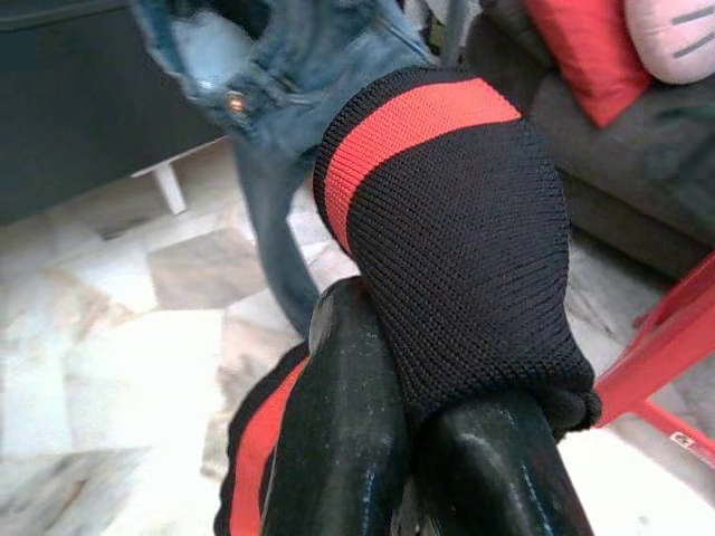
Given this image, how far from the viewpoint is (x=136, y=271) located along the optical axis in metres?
0.960

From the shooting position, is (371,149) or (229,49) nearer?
(371,149)

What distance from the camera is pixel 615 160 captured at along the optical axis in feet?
2.884

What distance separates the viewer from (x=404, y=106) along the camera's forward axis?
0.080 m

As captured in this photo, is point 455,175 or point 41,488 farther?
point 41,488

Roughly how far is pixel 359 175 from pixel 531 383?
1.65 inches

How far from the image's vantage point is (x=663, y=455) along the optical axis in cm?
77.8

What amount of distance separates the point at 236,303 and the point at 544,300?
91.8 centimetres

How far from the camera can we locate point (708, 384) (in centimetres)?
87.3

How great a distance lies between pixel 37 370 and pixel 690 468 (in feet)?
3.816

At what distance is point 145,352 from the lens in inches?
33.25

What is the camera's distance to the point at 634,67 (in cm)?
81.1

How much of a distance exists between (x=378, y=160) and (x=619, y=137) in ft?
3.146

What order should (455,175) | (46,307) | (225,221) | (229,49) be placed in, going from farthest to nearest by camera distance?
(225,221)
(46,307)
(229,49)
(455,175)

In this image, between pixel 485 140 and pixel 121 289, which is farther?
pixel 121 289

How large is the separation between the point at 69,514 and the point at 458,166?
34.01 inches

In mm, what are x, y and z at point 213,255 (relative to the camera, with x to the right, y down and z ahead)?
(-329, -27, 1012)

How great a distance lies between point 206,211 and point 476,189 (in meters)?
1.112

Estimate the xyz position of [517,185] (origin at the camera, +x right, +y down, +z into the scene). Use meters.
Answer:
(0.026, -0.013, 0.073)

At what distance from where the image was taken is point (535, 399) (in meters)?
0.061

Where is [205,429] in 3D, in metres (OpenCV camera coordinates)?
(-0.265, 0.278, 0.766)

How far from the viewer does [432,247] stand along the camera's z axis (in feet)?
0.212

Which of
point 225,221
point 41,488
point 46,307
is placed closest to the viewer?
point 41,488
